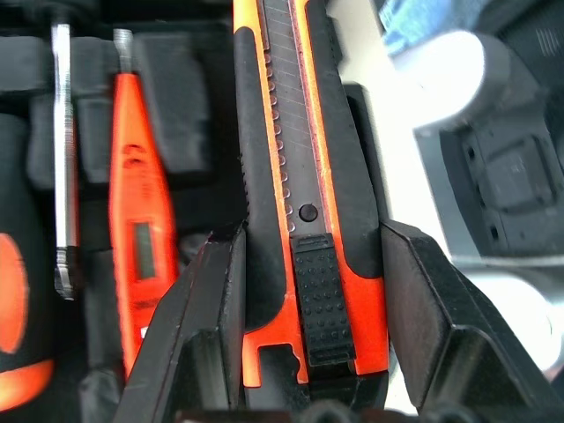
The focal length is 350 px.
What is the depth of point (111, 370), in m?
0.10
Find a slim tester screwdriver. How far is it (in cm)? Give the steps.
Location: (137, 221)
Endpoints: (109, 226), (174, 220)
Size in pixels = √((174 − 109)² + (226 − 220)²) = 65 px
True size ≈ 1.9 cm
Distance from the camera = focal length × true size ÷ size in pixels = 350 × 1.9 ÷ 65 = 10.2 cm
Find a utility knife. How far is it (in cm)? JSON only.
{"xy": [304, 221], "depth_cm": 9.3}
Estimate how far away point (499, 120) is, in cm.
29.8
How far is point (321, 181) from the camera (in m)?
0.10
